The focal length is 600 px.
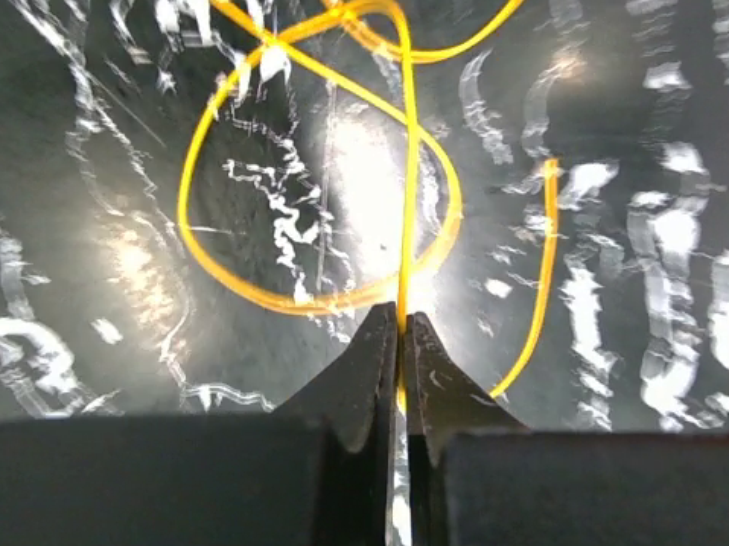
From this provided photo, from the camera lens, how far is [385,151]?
210mm

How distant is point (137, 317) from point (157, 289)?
12mm

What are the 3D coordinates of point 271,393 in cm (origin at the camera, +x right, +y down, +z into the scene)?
(-3.5, 4.6, 23.3)

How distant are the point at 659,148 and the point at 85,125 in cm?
20.9

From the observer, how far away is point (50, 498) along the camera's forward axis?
0.03 m

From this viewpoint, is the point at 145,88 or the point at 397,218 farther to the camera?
the point at 397,218

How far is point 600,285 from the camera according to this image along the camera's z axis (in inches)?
9.49

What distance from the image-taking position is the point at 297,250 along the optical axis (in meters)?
0.22

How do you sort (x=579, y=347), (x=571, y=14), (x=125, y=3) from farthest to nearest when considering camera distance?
(x=579, y=347) → (x=571, y=14) → (x=125, y=3)

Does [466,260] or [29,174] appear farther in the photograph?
[466,260]

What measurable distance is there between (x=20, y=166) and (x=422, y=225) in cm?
13.4

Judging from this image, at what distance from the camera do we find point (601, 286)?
242 mm

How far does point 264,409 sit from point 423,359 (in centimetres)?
3.5

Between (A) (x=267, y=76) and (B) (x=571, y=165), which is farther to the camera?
(B) (x=571, y=165)

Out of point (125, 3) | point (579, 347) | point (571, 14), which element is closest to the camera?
point (125, 3)

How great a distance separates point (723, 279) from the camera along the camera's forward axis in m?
0.25

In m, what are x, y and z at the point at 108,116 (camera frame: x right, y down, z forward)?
(-0.082, -0.050, 0.194)

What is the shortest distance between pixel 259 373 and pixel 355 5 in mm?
137

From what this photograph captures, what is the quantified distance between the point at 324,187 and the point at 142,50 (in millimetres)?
72

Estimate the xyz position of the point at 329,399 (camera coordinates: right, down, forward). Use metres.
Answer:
(-0.005, 0.018, 0.088)

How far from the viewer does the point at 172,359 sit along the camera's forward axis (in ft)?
0.73

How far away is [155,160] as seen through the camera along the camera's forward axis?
20.0 cm

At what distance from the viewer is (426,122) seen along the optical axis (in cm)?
20.9
